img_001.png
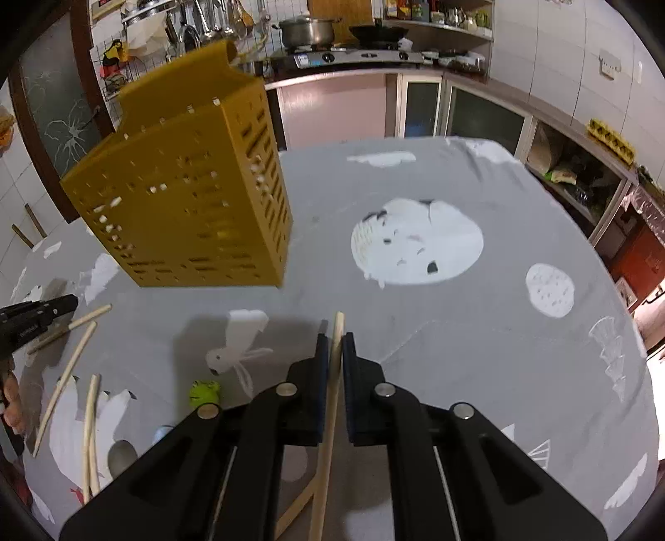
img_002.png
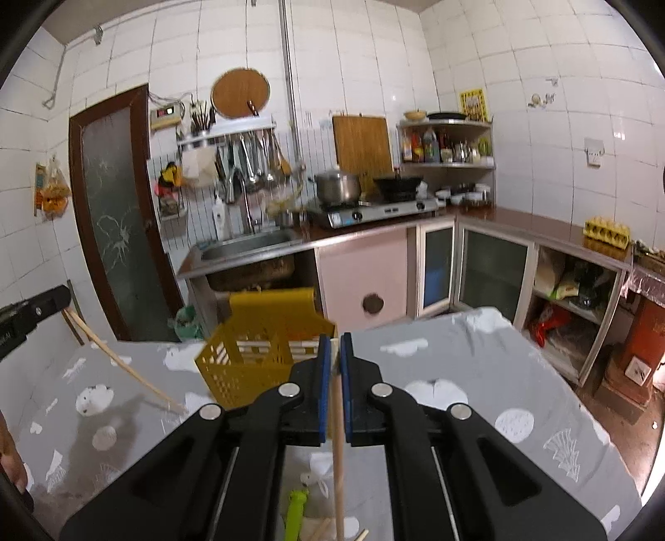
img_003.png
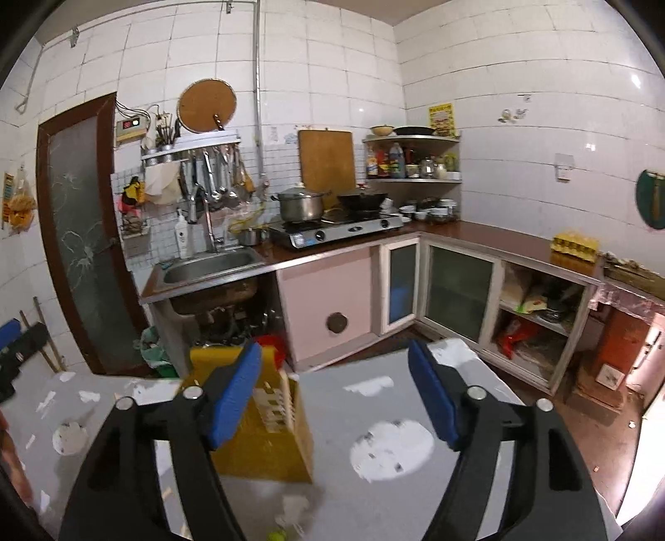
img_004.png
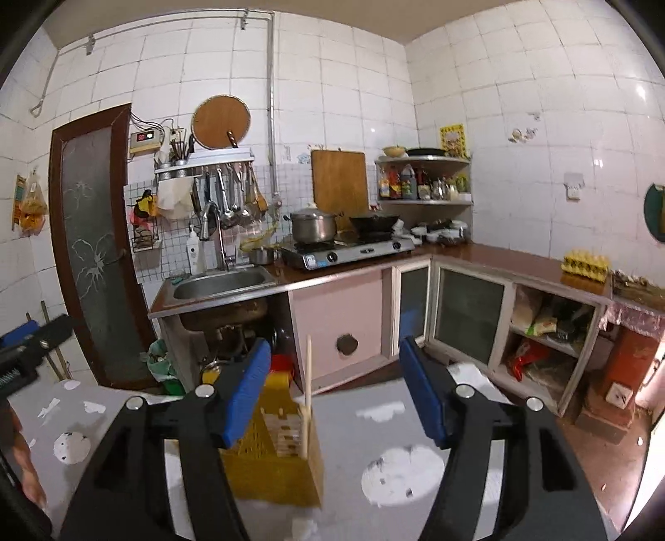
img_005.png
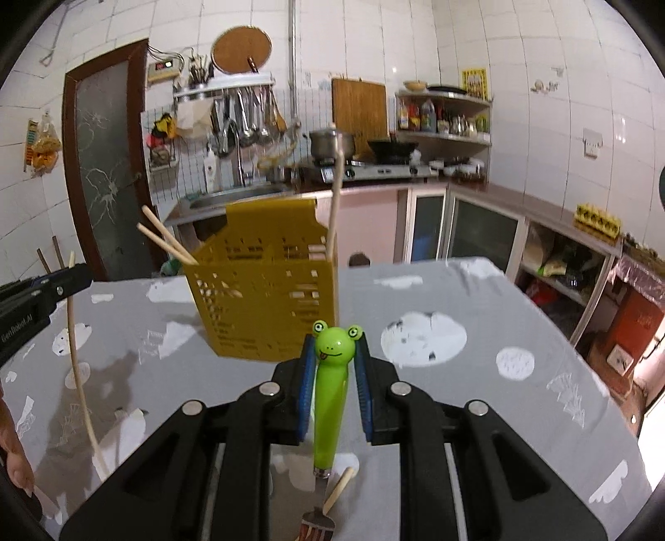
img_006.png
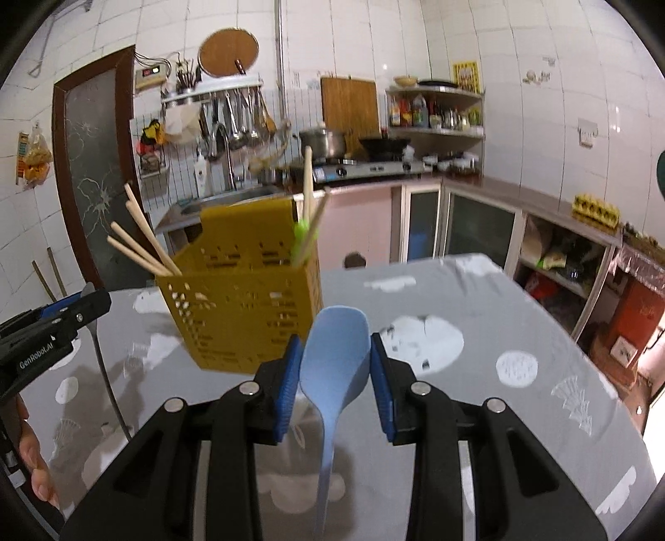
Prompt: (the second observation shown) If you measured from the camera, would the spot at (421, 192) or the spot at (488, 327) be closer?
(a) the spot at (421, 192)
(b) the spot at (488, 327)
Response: (b) the spot at (488, 327)

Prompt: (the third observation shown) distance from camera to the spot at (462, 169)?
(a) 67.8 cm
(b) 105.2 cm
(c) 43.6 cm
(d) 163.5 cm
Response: (d) 163.5 cm

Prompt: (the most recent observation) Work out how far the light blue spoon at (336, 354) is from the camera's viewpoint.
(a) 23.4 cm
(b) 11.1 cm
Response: (b) 11.1 cm

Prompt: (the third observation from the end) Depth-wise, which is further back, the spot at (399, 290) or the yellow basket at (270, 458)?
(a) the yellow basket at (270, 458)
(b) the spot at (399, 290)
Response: (b) the spot at (399, 290)

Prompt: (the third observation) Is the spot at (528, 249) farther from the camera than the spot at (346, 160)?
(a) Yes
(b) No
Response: (b) No

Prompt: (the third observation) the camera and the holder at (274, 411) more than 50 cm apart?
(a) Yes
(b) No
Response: (b) No

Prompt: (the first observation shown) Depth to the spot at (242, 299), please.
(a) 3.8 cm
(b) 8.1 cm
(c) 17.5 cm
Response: (c) 17.5 cm

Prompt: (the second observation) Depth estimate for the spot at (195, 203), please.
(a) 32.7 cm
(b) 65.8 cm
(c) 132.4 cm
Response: (c) 132.4 cm

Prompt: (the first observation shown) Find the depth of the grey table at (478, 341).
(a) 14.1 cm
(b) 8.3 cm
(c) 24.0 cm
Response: (a) 14.1 cm

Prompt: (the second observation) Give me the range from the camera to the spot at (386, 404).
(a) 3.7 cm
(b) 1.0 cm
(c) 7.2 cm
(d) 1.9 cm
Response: (c) 7.2 cm

